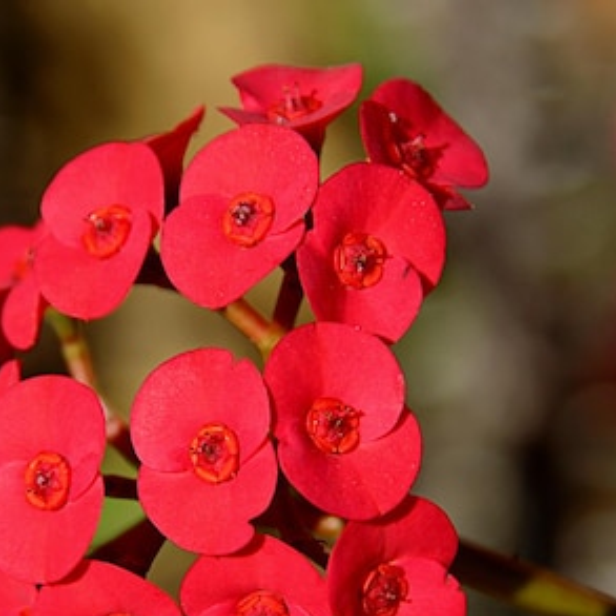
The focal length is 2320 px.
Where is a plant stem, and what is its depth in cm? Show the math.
Pixel: (89, 377)
Endpoints: (53, 310), (133, 461)
Apparent size = √((133 - 53)² + (461 - 310)²) = 171 px
Physical size ≈ 1.4 cm
Distance from the camera = focal length × physical size / apparent size = 2320 × 1.4 / 171 = 19.0 cm
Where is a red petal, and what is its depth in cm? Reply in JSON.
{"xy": [93, 606], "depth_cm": 16.4}
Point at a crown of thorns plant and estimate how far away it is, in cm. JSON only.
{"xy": [192, 450], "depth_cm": 15.9}
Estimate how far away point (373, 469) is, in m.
0.161
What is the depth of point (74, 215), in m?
0.175
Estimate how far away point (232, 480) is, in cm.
15.9
